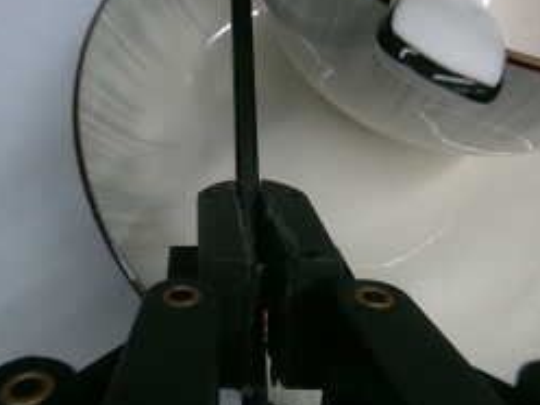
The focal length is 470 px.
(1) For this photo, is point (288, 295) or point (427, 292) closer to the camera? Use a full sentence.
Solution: Of point (288, 295) and point (427, 292), the shallower in depth is point (288, 295).
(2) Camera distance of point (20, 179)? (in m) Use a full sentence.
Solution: Point (20, 179) lies at roughly 0.135 m from the camera.
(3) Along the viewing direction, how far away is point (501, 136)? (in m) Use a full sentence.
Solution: Judging by eye, point (501, 136) is 0.110 m from the camera.
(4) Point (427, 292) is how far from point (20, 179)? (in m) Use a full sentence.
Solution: A string stretched from point (20, 179) to point (427, 292) would measure 0.125 m.
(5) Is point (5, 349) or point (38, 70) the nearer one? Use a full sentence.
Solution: Of point (5, 349) and point (38, 70), nearest the camera position is point (5, 349).
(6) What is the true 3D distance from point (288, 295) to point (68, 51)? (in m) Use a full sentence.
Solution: Between point (288, 295) and point (68, 51), the distance is 0.126 m.
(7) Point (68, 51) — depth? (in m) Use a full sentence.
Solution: From the viewpoint of this photo, point (68, 51) is 0.155 m away.
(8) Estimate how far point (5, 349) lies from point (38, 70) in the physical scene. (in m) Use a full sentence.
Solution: The distance from point (38, 70) to point (5, 349) is 0.090 m.
